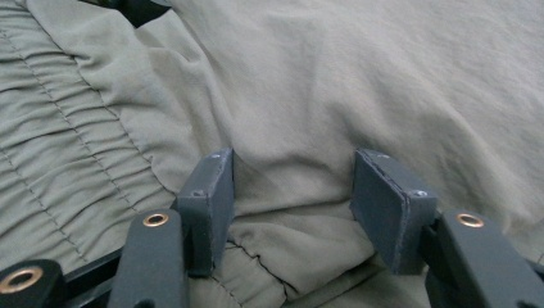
(1) Can you tell if the gathered waistband located at (57,146) is closer to the camera than pixel (434,256)? Answer yes or no.
Solution: No
(2) How much farther into the scene does pixel (222,104) lie than pixel (321,285) in m?
Solution: About 0.025 m
(3) Who's farther from the camera here, pixel (222,36) or pixel (95,158)?
Solution: Pixel (222,36)
(4) Can you measure pixel (95,158) to pixel (222,36) in m?
Solution: About 0.084 m
